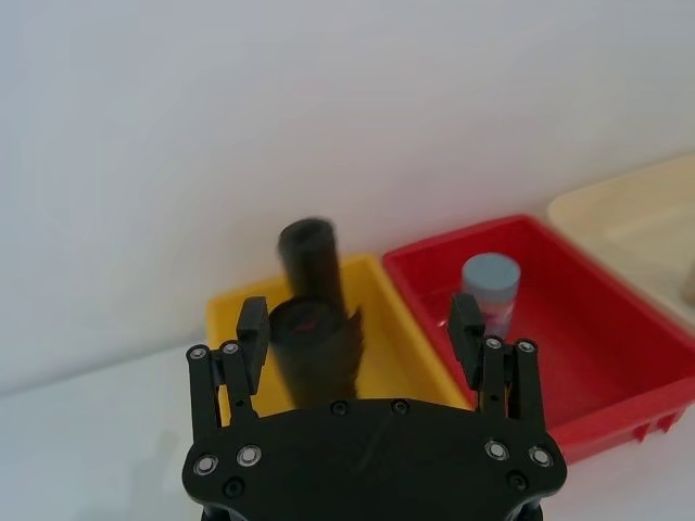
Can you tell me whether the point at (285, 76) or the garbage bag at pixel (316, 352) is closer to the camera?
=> The closer one is the garbage bag at pixel (316, 352).
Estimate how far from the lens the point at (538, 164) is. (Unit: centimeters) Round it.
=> 49 cm or so.
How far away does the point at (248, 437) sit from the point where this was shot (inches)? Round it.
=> 4 in, roughly.
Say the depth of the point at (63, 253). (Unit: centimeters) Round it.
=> That's 37 cm.
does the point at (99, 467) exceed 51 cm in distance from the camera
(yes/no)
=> No.
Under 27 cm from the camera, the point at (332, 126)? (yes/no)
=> No.
